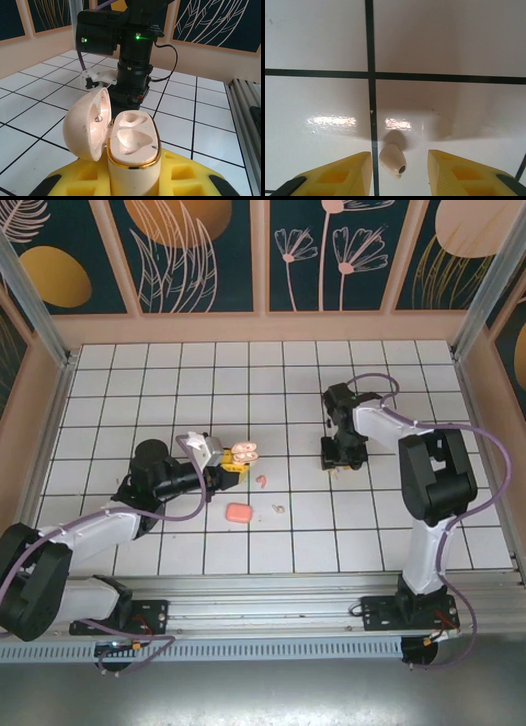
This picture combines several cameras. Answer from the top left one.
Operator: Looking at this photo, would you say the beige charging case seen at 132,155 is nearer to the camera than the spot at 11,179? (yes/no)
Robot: Yes
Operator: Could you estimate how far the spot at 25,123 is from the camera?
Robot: About 36.3 cm
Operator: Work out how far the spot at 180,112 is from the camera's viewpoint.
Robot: About 43.9 cm
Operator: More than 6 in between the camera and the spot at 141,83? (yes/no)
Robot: Yes
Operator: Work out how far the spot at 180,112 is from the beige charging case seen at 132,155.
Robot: About 40.3 cm
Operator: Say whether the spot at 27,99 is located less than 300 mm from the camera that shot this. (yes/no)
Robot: No
